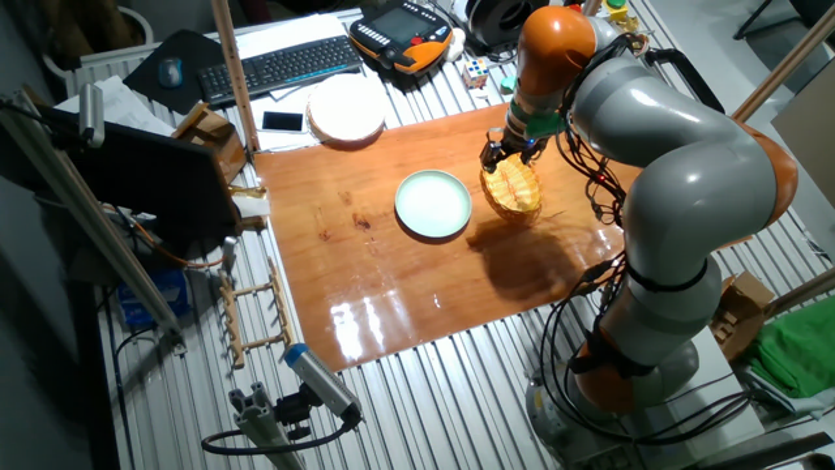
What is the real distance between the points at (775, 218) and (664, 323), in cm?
20.7
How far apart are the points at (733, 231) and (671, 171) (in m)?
0.104
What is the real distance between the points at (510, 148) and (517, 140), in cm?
5.0
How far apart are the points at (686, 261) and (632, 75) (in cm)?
28.1
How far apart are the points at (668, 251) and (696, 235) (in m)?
0.037
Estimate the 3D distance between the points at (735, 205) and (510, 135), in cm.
56.6
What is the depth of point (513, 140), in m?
1.206
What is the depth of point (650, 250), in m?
0.742
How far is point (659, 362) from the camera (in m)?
0.893
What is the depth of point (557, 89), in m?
1.022
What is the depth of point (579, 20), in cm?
96.4
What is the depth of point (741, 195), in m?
0.694
